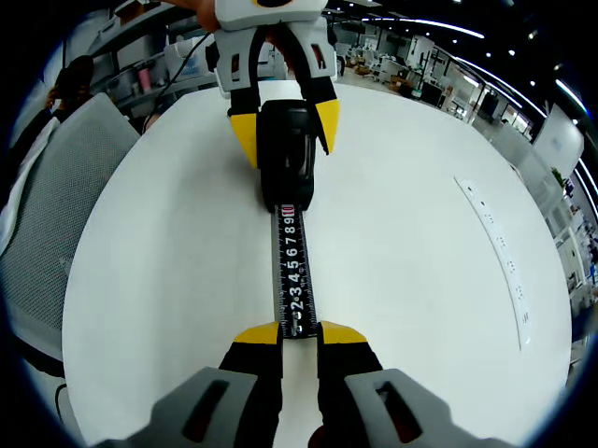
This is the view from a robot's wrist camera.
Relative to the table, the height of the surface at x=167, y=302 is 0 millimeters.
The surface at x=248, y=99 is 92 millimeters above the table.
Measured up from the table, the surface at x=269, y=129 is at 72 millimeters.
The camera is 142 millimeters above the table.
